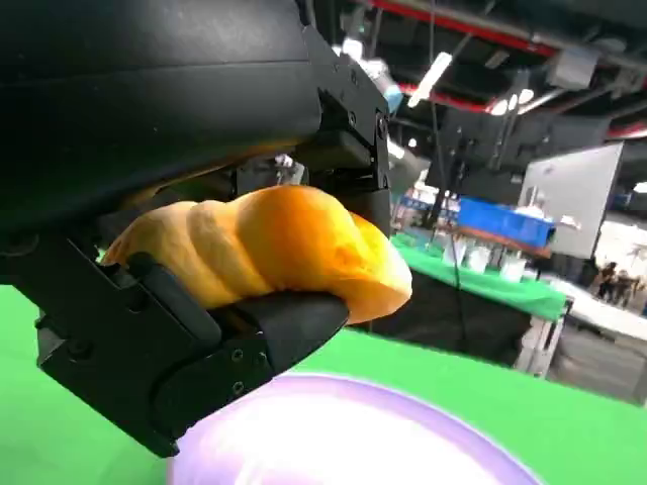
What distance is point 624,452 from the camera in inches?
13.68

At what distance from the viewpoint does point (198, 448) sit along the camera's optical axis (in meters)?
0.194

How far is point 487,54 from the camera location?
4.736m

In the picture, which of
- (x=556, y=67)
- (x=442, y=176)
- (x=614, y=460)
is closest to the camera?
(x=614, y=460)

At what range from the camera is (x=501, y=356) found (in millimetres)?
900

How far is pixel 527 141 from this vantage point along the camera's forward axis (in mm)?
1988

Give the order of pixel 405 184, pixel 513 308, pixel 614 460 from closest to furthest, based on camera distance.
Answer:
pixel 614 460
pixel 513 308
pixel 405 184

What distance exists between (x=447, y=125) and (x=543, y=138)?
52.3cm

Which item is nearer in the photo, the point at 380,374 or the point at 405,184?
the point at 380,374

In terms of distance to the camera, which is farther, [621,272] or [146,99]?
[621,272]

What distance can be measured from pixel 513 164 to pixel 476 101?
3764mm

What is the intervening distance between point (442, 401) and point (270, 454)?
7.49 inches

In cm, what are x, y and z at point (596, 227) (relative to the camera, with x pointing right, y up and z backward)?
(72.8, 4.4, -107.1)

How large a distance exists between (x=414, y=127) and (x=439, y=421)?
602.4cm

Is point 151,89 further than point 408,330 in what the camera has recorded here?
No

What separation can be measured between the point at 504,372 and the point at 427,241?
76.0 cm

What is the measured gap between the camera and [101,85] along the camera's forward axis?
0.189ft

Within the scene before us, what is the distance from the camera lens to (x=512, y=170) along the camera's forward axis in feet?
6.731

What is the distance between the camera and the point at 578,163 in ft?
4.073

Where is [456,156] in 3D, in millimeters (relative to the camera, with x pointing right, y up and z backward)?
(717, 497, -2240)

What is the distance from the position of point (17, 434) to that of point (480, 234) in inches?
37.08

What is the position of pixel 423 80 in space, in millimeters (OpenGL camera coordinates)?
(1279, 2238, -5397)

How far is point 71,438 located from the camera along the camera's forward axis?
0.189m
